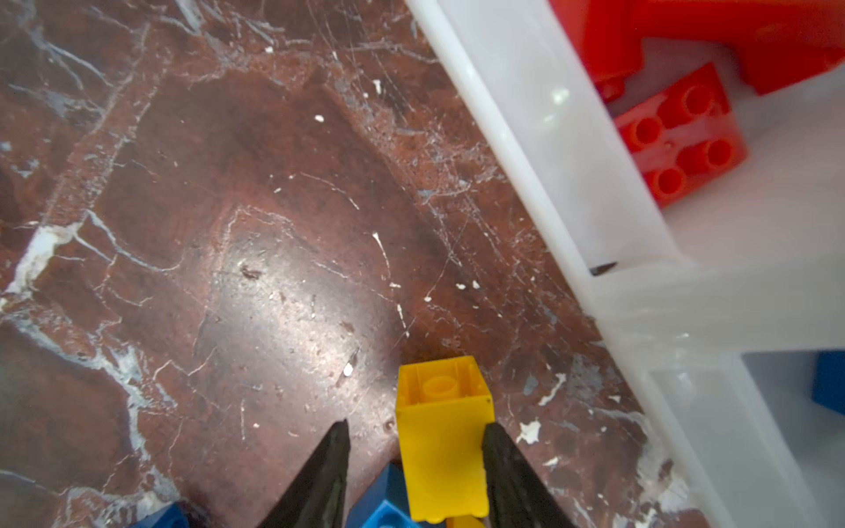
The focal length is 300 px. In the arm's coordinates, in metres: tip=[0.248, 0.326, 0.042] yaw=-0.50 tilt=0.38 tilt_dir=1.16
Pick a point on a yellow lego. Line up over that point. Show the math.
Yellow lego: pixel (441, 448)
Spot straight below the gripper: (415, 430)
Gap right in the image ≈ 0.009 m
Gap up in the image ≈ -0.006 m
Image right, in the arm's axes = (cos(yaw), sin(yaw)) = (cos(-0.50), sin(-0.50)) = (0.878, -0.479)
Image up, in the arm's axes = (-sin(yaw), cos(yaw)) = (0.479, 0.878)
Move = gap right * image right + gap up * image up = 0.009 * (0.878, -0.479) + (-0.006) * (0.479, 0.878) = (0.005, -0.010) m
New position = tip + move = (0.248, 0.326) + (0.005, -0.010) = (0.253, 0.316) m
Length of the move = sqrt(0.005^2 + (-0.010)^2) = 0.011 m
Lined up before the move (within 0.02 m)? 0.011 < 0.02, so yes
